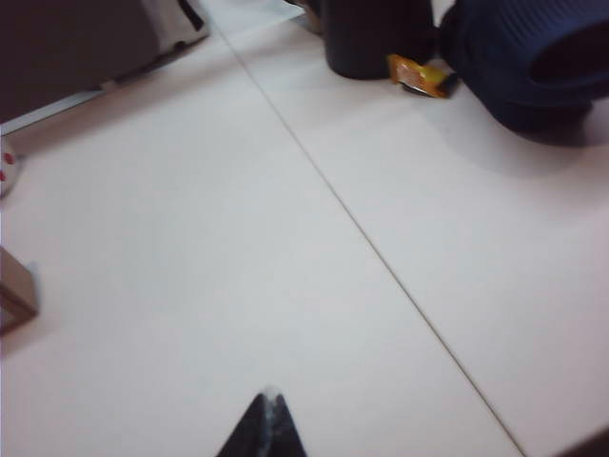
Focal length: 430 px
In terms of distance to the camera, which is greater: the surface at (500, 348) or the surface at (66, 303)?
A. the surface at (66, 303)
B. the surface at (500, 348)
A.
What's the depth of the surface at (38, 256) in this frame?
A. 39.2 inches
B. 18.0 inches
B.
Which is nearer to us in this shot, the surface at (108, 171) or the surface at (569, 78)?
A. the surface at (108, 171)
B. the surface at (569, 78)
B.
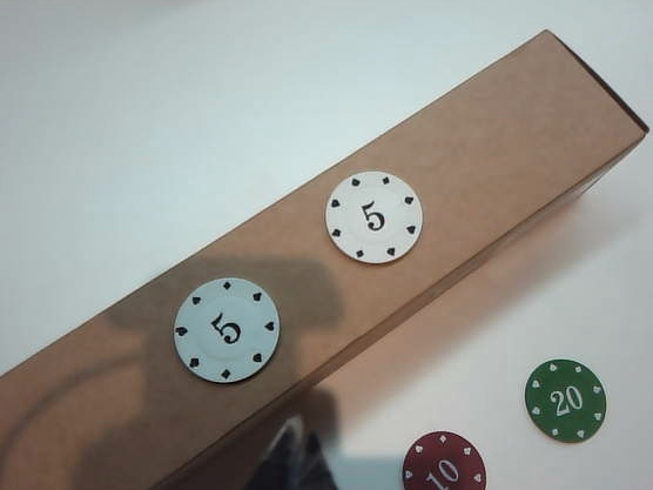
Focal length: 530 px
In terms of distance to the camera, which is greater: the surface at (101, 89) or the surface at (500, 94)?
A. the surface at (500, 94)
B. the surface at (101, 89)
B.
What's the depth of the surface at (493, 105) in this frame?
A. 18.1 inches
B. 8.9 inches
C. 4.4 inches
B.
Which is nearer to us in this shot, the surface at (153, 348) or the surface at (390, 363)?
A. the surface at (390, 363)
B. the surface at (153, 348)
B.
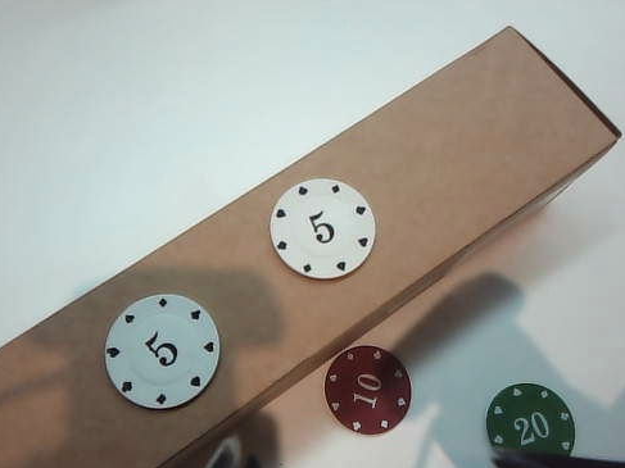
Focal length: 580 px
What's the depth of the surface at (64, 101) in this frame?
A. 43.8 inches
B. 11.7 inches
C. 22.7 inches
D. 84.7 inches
B.
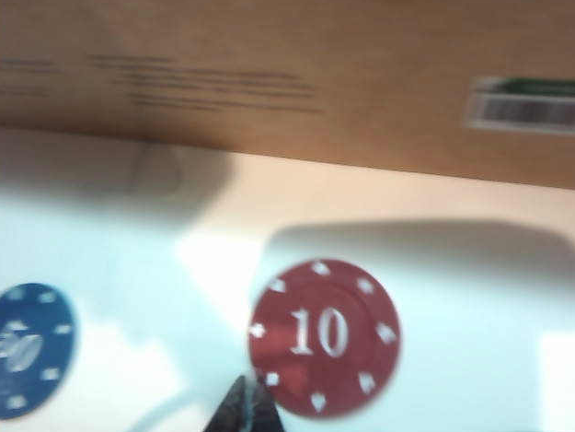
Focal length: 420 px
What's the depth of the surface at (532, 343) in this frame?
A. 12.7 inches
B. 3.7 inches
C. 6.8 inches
B.
